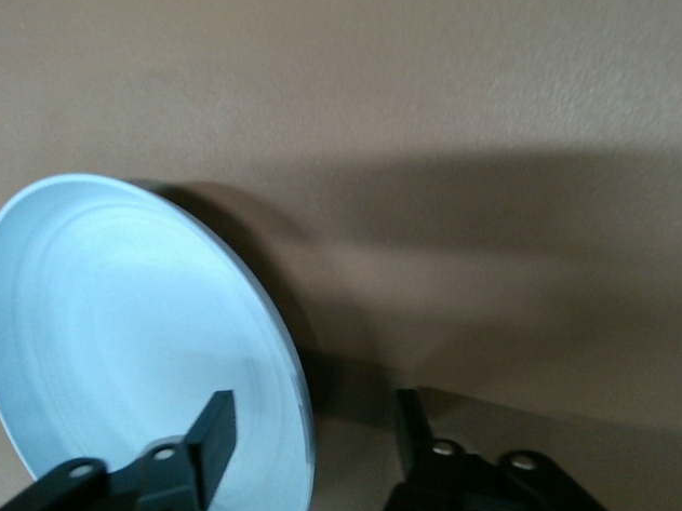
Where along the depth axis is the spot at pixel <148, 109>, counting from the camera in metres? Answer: 0.19
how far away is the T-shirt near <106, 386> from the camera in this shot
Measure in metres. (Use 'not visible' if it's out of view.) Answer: not visible
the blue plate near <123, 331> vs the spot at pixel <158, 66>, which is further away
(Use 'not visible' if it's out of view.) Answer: blue plate near <123, 331>
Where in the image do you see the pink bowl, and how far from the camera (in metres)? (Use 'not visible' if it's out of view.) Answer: not visible
